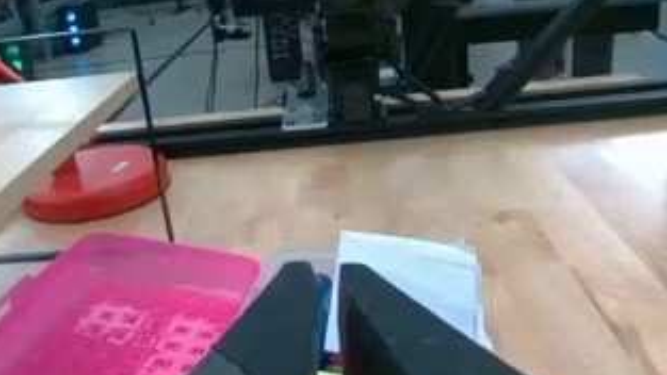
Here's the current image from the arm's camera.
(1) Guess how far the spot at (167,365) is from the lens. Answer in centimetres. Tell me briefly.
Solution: From where the picture was taken, the spot at (167,365) is about 38.7 centimetres away.
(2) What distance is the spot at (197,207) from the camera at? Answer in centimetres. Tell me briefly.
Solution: The camera sees the spot at (197,207) at a depth of 61.4 centimetres.
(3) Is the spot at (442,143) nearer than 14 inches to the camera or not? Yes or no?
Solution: no
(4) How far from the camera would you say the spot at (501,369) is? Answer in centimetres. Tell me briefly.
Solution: Along the camera's viewing axis, the spot at (501,369) is 7.3 centimetres out.
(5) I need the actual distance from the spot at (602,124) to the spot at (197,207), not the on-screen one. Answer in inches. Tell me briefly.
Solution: The real-world distance between the spot at (602,124) and the spot at (197,207) is approximately 16.5 inches.
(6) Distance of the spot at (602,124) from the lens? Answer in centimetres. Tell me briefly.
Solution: The distance between the lens and the spot at (602,124) is 72.9 centimetres.
